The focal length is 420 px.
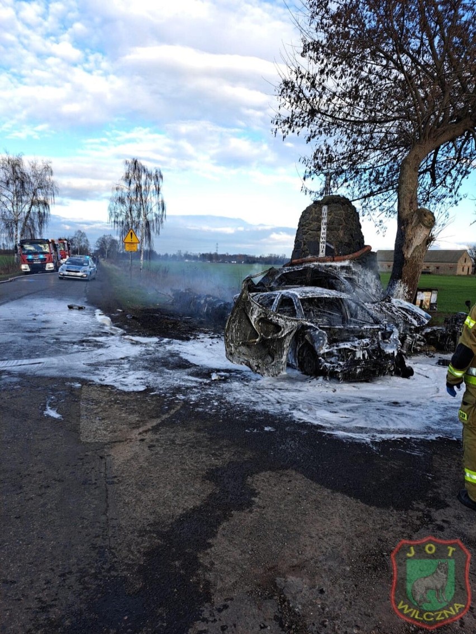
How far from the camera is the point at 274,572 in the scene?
8.09 feet

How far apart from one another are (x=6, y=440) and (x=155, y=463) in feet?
5.10

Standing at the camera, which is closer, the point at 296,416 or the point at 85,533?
the point at 85,533

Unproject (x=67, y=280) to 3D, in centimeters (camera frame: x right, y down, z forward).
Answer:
(-1071, -228, 2617)

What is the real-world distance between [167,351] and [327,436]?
4.62 meters

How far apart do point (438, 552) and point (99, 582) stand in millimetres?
2111

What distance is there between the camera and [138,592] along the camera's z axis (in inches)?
89.7

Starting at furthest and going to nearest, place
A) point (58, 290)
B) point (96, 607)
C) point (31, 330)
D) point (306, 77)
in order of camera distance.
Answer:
1. point (58, 290)
2. point (306, 77)
3. point (31, 330)
4. point (96, 607)

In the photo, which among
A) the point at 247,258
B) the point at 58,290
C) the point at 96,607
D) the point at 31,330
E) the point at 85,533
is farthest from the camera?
the point at 247,258

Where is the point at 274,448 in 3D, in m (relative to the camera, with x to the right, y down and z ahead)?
(0.37, 1.31, 4.17)

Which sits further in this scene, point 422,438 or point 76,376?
point 76,376

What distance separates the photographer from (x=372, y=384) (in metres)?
6.51

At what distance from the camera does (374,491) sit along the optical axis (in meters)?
3.41

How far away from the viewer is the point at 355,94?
12461 mm

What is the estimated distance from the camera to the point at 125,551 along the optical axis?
261 centimetres

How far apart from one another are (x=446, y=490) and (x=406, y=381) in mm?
3400

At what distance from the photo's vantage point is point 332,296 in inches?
302

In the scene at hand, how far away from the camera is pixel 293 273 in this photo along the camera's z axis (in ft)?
34.8

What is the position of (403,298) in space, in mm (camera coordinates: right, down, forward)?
(4761, -530, 11984)

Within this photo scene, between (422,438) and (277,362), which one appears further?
(277,362)

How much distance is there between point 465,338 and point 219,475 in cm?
234

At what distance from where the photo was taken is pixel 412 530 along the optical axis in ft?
9.52

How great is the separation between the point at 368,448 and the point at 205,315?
31.3 feet
